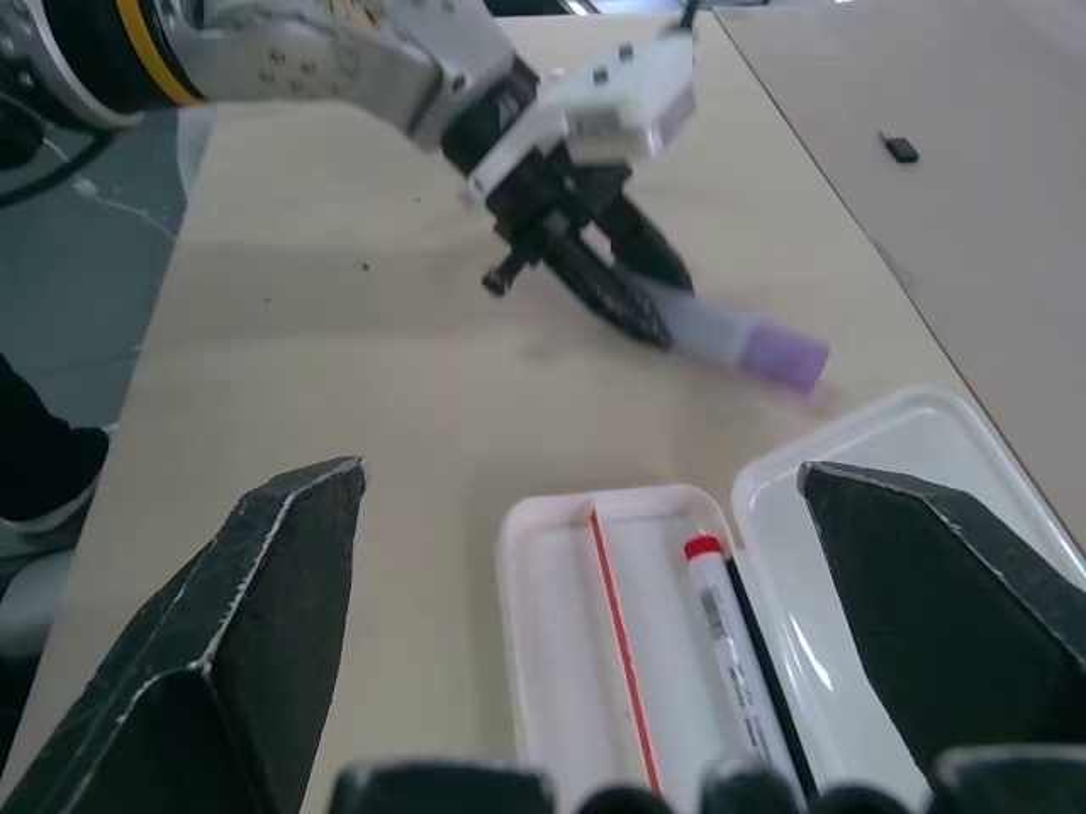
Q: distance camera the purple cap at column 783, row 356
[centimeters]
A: 29.5 cm
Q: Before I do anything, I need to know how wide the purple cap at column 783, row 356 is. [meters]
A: 0.023 m
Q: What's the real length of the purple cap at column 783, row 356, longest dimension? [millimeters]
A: 35 mm
